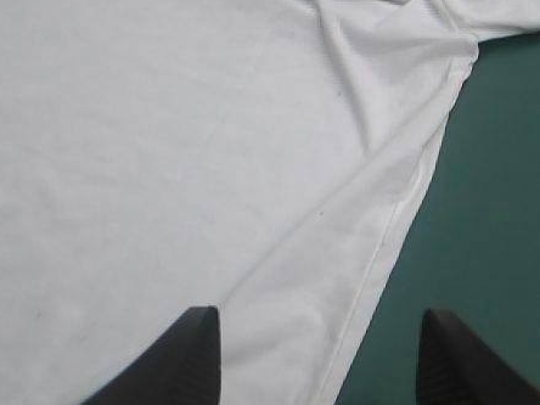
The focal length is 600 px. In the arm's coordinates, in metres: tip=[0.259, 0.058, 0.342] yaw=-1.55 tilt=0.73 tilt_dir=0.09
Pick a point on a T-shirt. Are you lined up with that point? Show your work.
T-shirt: pixel (108, 148)
Going straight down, the gripper lands at: (334, 398)
Error right in the image ≈ -0.163 m
Error up in the image ≈ 0.167 m
Image right, in the arm's axes = (cos(yaw), sin(yaw)) = (cos(-1.55), sin(-1.55)) = (0.021, -1.000)
Image up, in the arm's axes = (-sin(yaw), cos(yaw)) = (1.000, 0.021)
Move = error right · image right + error up · image up = -0.163 · (0.021, -1.000) + 0.167 · (1.000, 0.021) = (0.164, 0.167) m
Target = tip + move = (0.259, 0.058) + (0.164, 0.167) = (0.423, 0.225) m
Length of the move = √(0.164² + 0.167²) = 0.234 m
Lined up (within 0.02 m)? 0.234 ≥ 0.02, so no
